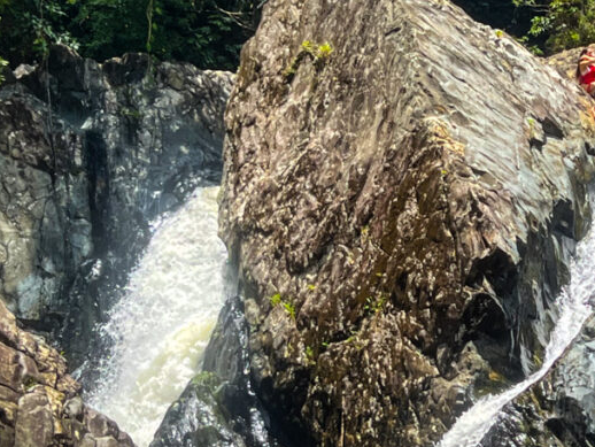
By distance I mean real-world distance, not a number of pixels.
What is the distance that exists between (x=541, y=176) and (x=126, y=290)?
355 inches

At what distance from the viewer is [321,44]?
60.2 feet

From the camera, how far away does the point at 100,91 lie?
22.8 meters

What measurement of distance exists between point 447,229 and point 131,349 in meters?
8.28

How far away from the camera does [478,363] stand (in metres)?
12.6

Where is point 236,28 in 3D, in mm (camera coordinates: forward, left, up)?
(27685, 1568, 5087)

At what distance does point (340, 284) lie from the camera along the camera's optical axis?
1468 cm

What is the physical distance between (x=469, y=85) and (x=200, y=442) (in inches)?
268

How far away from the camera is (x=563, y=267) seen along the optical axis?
14.8 meters

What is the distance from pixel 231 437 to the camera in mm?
15482

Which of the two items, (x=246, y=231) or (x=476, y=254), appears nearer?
(x=476, y=254)

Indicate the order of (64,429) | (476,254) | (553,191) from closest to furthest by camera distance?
(64,429) → (476,254) → (553,191)

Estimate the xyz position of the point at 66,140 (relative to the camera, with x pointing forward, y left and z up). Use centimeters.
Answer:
(2146, 460, 164)

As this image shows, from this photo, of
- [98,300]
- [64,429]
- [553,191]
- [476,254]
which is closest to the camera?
[64,429]

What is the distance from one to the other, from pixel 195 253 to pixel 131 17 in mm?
6862

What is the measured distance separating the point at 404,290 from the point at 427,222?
953 mm

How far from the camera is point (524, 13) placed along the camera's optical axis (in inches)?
1234

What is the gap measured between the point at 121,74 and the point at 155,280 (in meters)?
5.24

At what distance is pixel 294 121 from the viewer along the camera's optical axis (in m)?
17.9

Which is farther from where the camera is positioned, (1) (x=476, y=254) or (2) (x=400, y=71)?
(2) (x=400, y=71)

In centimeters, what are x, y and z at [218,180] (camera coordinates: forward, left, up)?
(2298, 170, 92)

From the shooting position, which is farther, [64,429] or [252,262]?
[252,262]

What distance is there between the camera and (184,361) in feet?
60.2
